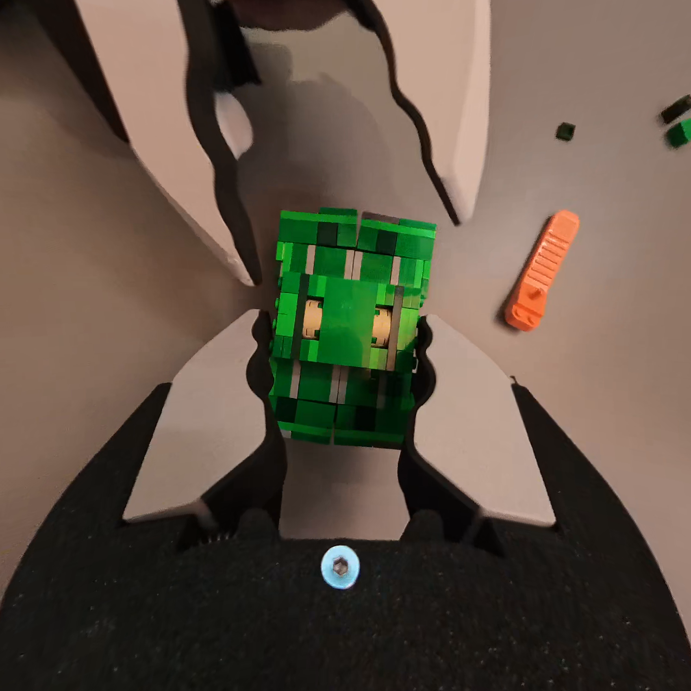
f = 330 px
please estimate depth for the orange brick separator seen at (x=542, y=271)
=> 18.1 cm
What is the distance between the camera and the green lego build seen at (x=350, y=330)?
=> 12.0 cm
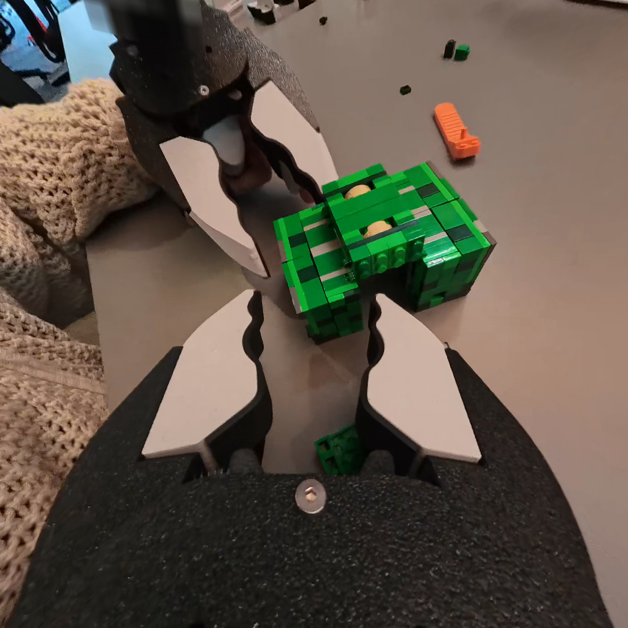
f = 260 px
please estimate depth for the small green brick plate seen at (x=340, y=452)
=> 13.3 cm
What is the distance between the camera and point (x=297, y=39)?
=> 35.7 cm
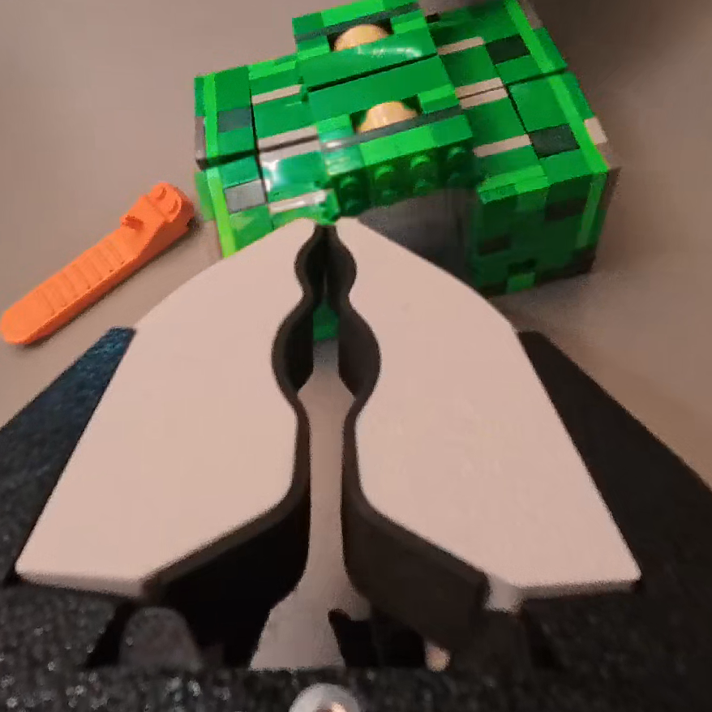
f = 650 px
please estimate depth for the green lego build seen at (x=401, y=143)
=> 13.6 cm
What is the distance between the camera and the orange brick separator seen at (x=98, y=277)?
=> 20.6 cm
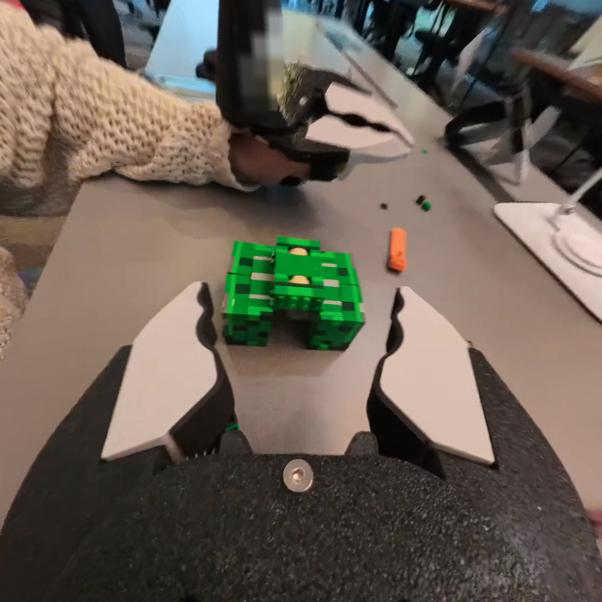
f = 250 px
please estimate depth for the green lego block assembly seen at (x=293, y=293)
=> 15.8 cm
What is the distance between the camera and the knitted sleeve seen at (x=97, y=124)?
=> 24.7 cm
